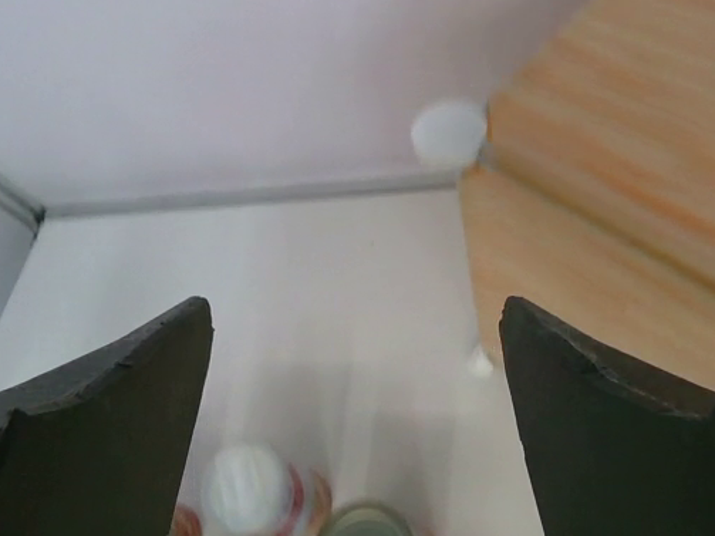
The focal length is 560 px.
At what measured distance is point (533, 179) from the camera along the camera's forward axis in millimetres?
256

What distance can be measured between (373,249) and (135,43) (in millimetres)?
328

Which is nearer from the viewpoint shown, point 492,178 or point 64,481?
point 64,481

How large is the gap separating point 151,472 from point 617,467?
83 millimetres

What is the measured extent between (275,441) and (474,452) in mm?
195

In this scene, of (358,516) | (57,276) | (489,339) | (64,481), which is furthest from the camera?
(57,276)

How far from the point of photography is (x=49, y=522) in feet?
0.24

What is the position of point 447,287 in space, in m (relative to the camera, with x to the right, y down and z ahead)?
(0.094, 0.021, 0.587)

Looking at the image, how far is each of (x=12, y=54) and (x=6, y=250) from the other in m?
0.35

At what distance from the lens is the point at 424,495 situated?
0.49 m

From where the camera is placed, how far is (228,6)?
49.6 centimetres

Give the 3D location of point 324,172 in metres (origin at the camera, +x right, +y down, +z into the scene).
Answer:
(-0.042, -0.122, 0.707)

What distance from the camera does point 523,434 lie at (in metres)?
0.13

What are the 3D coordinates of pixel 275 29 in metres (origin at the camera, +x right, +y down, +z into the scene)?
(-0.078, -0.225, 0.514)

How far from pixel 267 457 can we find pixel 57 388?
0.36 m

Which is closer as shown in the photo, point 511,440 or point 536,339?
point 536,339

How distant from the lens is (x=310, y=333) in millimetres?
606

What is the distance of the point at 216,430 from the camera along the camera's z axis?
0.58 m

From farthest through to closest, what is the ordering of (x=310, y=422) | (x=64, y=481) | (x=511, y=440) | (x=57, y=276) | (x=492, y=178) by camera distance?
1. (x=57, y=276)
2. (x=310, y=422)
3. (x=511, y=440)
4. (x=492, y=178)
5. (x=64, y=481)

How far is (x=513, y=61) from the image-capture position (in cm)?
52.1

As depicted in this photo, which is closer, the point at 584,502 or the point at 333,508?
the point at 584,502

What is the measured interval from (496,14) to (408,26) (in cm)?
7.8

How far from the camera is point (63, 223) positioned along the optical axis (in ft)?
2.67
